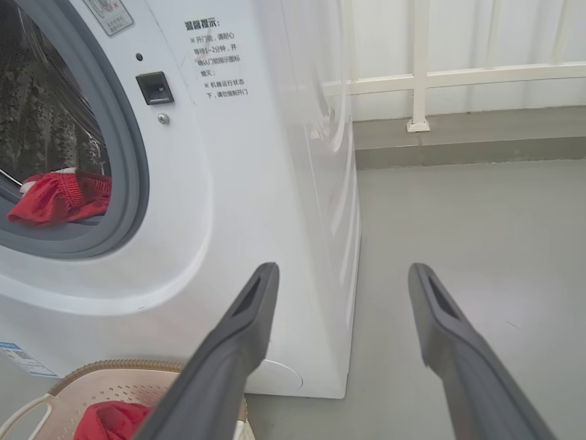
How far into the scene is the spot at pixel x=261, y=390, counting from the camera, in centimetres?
49.1cm.
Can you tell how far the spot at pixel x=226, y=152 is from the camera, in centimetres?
25.0cm.
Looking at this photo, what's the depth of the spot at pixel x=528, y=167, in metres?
0.838m.
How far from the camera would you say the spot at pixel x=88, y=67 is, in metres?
0.251m.
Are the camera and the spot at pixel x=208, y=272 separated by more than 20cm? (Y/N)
Y.
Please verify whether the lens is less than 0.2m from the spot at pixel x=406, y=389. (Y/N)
N.
